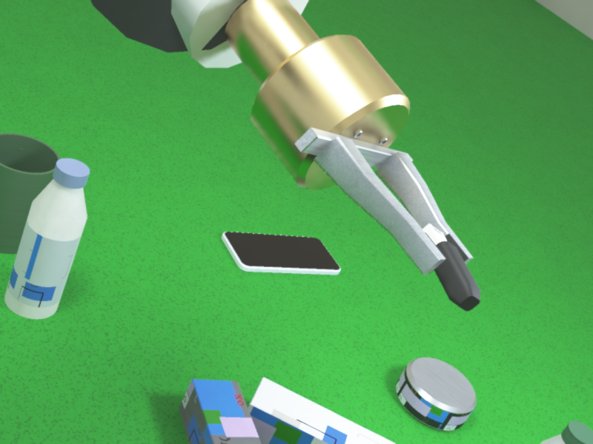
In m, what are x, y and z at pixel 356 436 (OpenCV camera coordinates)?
(0.057, 0.201, 0.812)

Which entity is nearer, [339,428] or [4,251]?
[339,428]

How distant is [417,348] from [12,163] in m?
0.51

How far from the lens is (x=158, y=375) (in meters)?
0.83

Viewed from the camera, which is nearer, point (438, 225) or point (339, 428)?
point (438, 225)

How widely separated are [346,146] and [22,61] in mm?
994

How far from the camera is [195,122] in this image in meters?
1.34

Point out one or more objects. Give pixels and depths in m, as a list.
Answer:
- bottle (49, 243): 0.785 m
- can (436, 394): 0.923 m

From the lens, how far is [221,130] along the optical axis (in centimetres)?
134.9

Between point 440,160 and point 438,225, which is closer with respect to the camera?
point 438,225

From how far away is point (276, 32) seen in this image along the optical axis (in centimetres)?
45.3

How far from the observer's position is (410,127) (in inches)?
67.09

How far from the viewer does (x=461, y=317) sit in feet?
3.79

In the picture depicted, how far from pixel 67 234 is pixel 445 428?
1.460 ft

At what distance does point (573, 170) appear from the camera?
1886 mm

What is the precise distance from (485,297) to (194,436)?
1.952 feet

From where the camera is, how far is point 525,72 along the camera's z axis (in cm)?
247.9

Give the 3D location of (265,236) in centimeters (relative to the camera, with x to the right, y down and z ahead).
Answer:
(-4.0, 1.9, 111.4)
